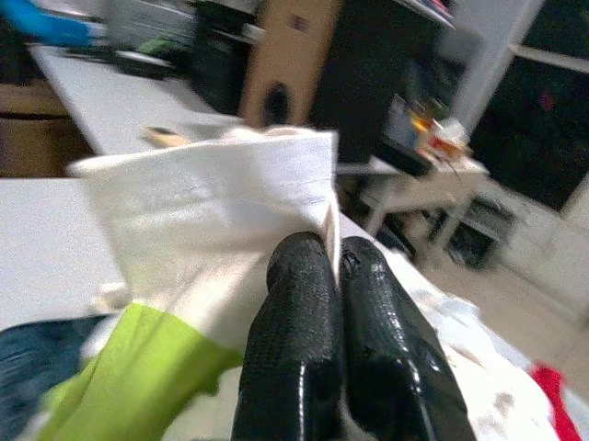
What depth would a depth sensor at the camera report for the point at 354,325? -> about 65 mm
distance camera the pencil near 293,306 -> not in this picture
